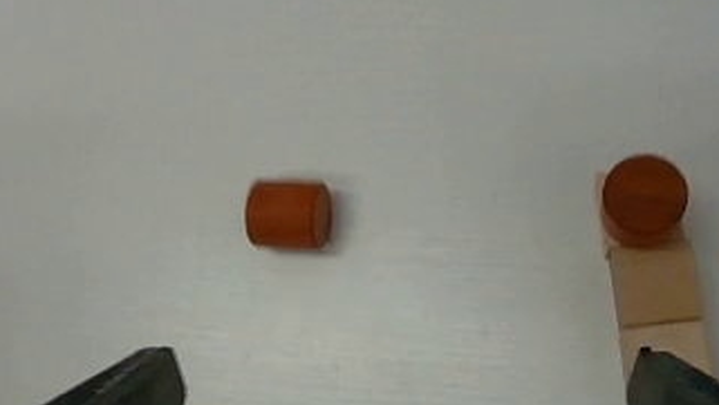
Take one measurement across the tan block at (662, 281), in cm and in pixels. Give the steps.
Physical size ~ 3.0 cm
Edge pixels: (615, 288), (697, 276)
Size in the image = sqrt((697 - 615)**2 + (288 - 276)**2) = 83 px
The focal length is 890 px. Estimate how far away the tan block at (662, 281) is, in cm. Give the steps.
Distance = focal length * physical size / size in the image = 890 * 3.0 / 83 = 32.2 cm
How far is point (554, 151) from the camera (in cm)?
37.1
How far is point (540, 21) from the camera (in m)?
0.38
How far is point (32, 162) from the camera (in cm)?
41.8
